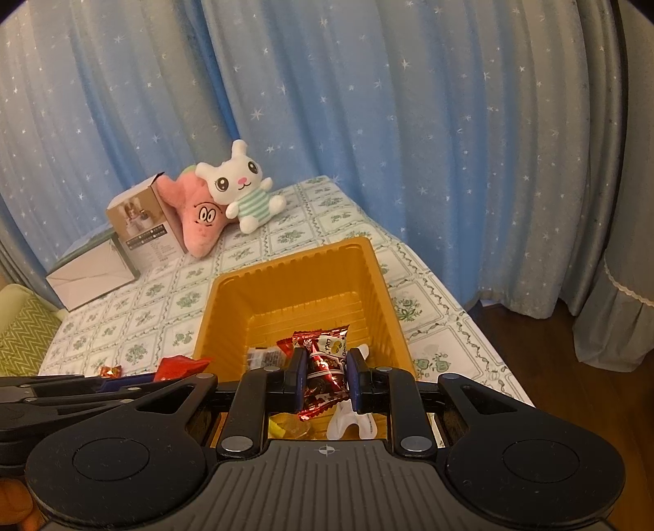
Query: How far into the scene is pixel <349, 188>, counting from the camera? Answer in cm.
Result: 88.0
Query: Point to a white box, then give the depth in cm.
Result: <94, 278>, 60.1 cm
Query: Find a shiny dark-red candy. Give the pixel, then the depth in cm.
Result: <323, 366>, 13.2 cm
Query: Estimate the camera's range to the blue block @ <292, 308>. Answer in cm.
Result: No blue block in view.
